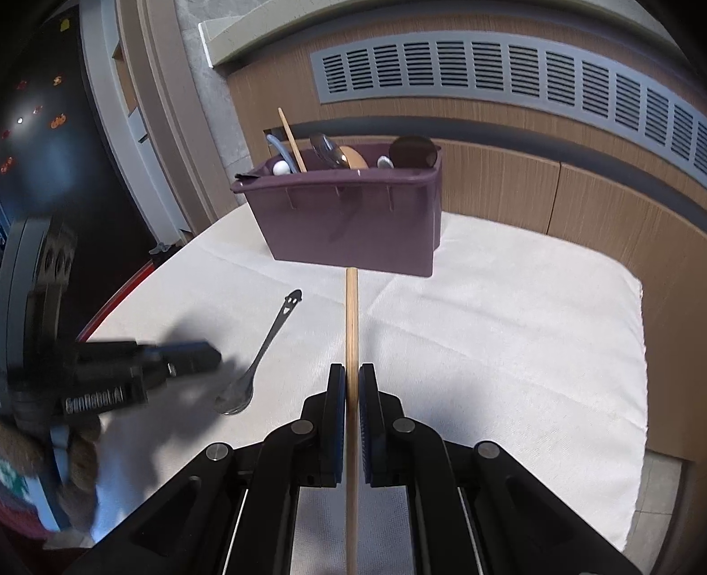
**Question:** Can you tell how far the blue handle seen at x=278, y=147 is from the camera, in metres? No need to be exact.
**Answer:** 0.25 metres

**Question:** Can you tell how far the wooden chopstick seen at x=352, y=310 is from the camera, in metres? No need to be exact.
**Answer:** 0.15 metres

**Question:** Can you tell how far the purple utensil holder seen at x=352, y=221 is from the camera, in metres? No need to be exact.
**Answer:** 0.23 metres

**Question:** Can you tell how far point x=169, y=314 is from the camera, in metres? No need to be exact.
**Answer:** 0.29 metres

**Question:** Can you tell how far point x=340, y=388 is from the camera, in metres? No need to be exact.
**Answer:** 0.10 metres

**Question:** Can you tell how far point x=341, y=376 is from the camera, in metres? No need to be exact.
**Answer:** 0.11 metres

